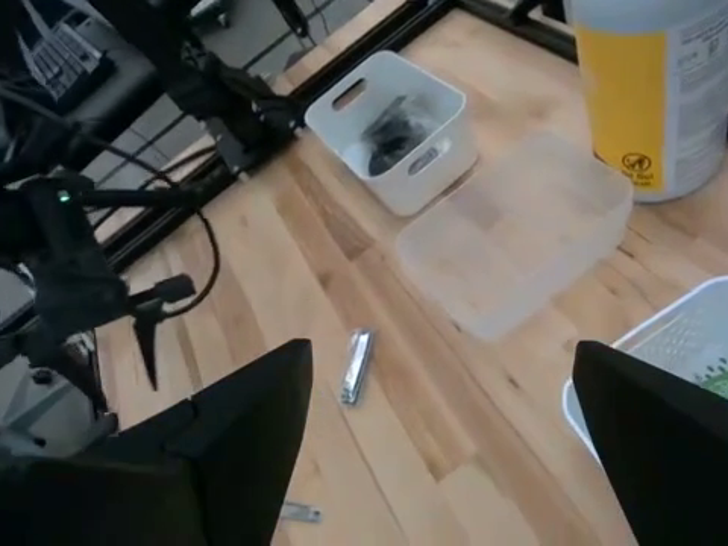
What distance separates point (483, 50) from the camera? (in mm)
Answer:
About 665 mm.
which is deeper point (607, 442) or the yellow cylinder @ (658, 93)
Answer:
The yellow cylinder @ (658, 93).
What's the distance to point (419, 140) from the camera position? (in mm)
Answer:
About 596 mm.
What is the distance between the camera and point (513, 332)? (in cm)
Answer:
About 43.8 cm.
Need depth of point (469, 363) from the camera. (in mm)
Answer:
About 444 mm.
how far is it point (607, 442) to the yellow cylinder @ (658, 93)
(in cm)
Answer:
About 34.1 cm.
